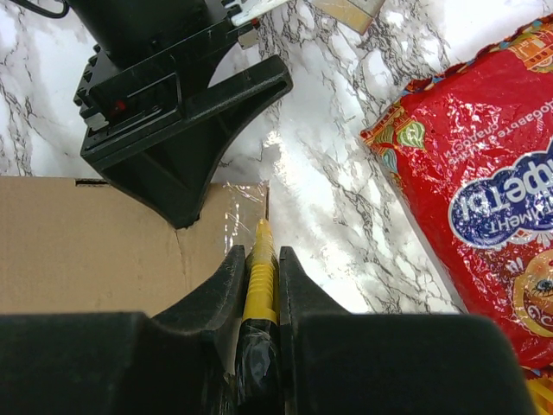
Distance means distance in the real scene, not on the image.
From the spot at (209, 12) to the spot at (335, 22) it is 155 millimeters.
Depth-wise, of the spot at (178, 62) and the spot at (62, 252), the nearer is the spot at (178, 62).
Seen from the camera, of the spot at (430, 239) and the spot at (213, 238) the further one is the spot at (430, 239).
Looking through the camera, the spot at (209, 12) is about 156 millimeters away.
Measured point to point, the spot at (417, 195) and the spot at (178, 62) are 186 millimeters apart.
The range from the camera to the spot at (335, 22) is 274 millimeters.
The direct distance between the spot at (62, 252) and the spot at (213, 238) works out to 96 millimeters.
